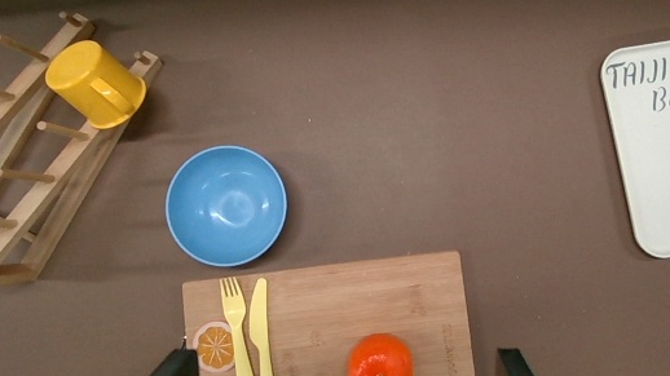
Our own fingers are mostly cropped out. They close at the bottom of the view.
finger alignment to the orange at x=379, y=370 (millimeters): right by 9; down by 179
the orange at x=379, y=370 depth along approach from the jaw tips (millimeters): 349
